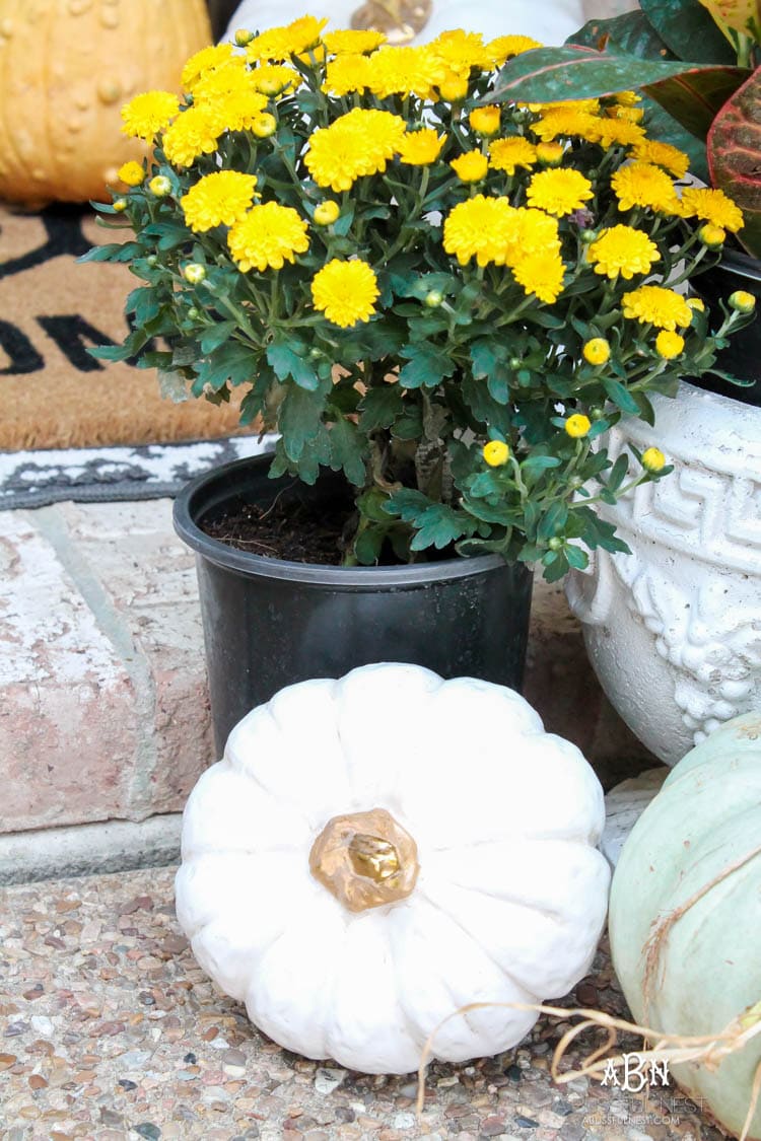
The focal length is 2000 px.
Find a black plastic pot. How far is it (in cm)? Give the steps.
Pixel: (339, 603)
Edge pixels: (199, 583), (528, 635)
Span in the image = sqrt((528 - 199)^2 + (635 - 583)^2) = 333 px
Real span: about 19.9 cm
Distance from the camera = focal length * real span / span in the image = 2000 * 19.9 / 333 = 119.5 cm
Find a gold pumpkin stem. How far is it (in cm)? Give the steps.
Pixel: (365, 859)
Edge pixels: (312, 846), (416, 872)
Span in the image = sqrt((416 - 312)^2 + (872 - 846)^2) = 107 px
Real span: about 5.7 cm
Distance from the camera = focal length * real span / span in the image = 2000 * 5.7 / 107 = 106.5 cm
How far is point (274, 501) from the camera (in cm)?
132.0
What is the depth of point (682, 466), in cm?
114.9
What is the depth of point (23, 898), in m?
1.26
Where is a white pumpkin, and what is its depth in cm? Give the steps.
Pixel: (393, 866)
Edge pixels: (177, 890), (595, 846)
Span in the image = sqrt((595 - 177)^2 + (890 - 846)^2) = 420 px
Real span: about 22.7 cm
Distance from the camera = focal length * real span / span in the image = 2000 * 22.7 / 420 = 108.1 cm
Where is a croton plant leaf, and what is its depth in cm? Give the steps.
Pixel: (621, 74)
Edge pixels: (502, 70), (733, 90)
Span in the image = sqrt((733 - 502)^2 + (90 - 70)^2) = 232 px
Real span: about 12.5 cm
Distance from the camera = focal length * real span / span in the image = 2000 * 12.5 / 232 = 107.8 cm
